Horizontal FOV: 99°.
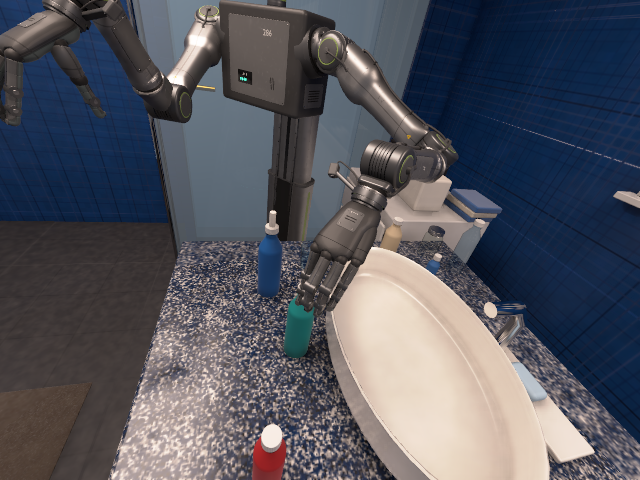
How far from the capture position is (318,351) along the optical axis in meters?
0.680

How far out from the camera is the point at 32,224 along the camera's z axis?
2.183m

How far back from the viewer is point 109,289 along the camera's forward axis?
1783mm

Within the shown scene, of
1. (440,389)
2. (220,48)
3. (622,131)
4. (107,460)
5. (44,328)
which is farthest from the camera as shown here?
(44,328)

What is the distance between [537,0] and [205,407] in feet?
8.360

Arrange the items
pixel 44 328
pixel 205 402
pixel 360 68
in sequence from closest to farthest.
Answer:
pixel 205 402
pixel 360 68
pixel 44 328

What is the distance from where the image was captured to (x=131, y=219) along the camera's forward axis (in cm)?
238.1

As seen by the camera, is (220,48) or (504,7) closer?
(220,48)

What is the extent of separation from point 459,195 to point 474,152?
1.013 meters

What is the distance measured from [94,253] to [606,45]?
3284mm

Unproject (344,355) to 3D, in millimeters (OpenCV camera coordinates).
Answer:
(47, 223, 529)

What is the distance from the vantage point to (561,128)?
1.497 metres

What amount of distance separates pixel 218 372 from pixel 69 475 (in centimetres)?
105.8

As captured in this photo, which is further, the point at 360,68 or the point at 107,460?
the point at 107,460

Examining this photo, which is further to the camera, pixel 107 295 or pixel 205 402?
pixel 107 295

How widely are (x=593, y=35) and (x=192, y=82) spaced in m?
1.897

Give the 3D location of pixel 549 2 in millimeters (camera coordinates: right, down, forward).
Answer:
(1302, -1348, 1555)

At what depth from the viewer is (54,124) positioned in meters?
1.878

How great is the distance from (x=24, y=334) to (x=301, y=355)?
5.743 ft

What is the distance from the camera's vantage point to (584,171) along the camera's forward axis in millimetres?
1395

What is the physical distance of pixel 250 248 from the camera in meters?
0.972

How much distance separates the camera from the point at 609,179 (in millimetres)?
1299

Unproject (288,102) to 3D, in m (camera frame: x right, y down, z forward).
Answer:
(-0.106, -0.462, 0.920)
